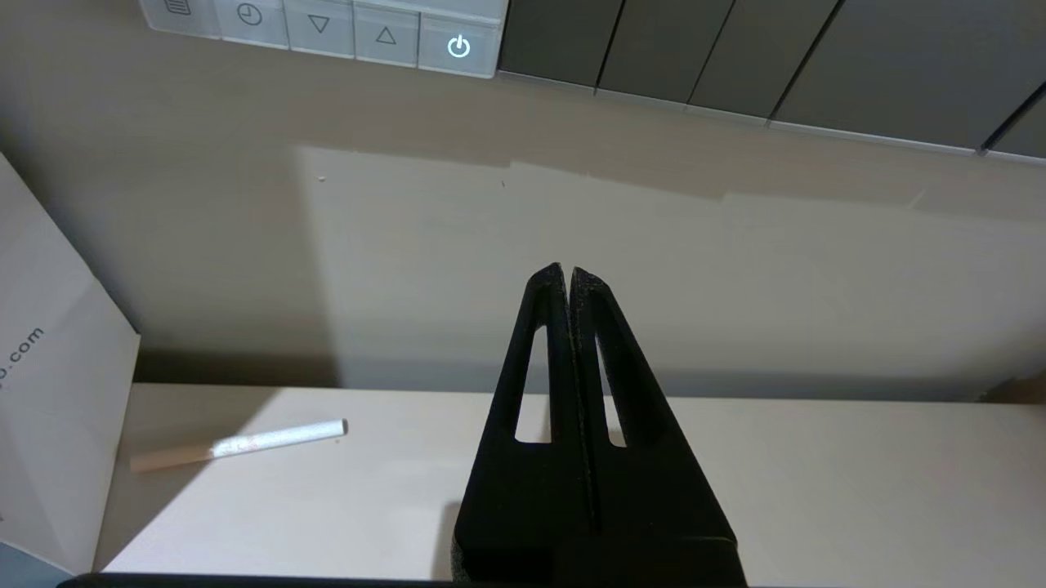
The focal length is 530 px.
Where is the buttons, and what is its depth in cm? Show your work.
Location: (345, 33)
Edges: (286, 29), (352, 29)
Apparent size = 352 − 286 = 66 px
Real size ≈ 1.7 cm
Distance = focal length × real size ÷ apparent size = 530 × 1.7 ÷ 66 = 13.7 cm
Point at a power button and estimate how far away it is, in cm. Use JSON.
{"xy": [458, 46], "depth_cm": 14.2}
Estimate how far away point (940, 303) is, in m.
0.305
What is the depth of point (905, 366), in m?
0.368
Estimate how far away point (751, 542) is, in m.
0.266
